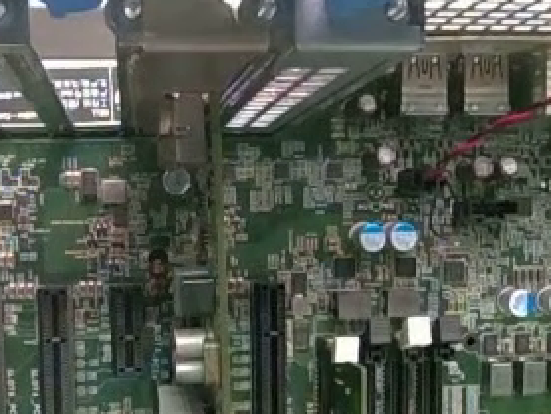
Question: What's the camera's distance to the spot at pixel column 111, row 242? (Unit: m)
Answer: 0.223 meters

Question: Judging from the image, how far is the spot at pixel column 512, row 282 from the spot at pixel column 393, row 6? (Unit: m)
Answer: 0.142 meters

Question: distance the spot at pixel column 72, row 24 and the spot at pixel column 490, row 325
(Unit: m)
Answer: 0.170 meters

